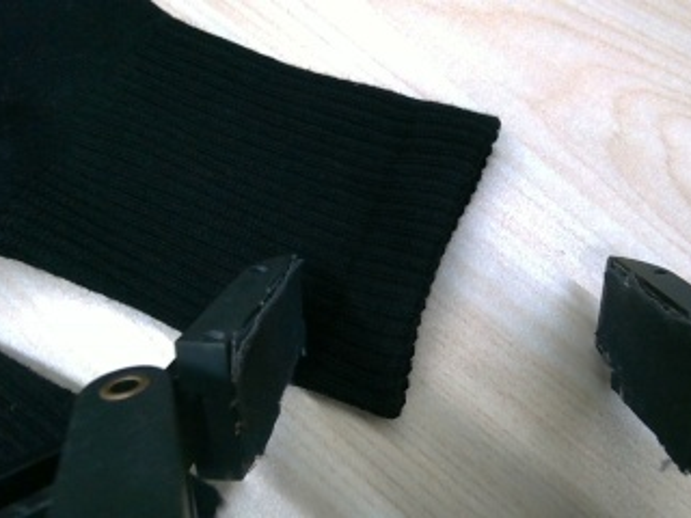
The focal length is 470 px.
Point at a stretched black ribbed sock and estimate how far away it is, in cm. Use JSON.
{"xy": [169, 158], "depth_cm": 12.1}
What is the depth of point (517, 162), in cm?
11.9
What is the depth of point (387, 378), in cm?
10.2
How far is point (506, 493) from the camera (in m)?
0.099
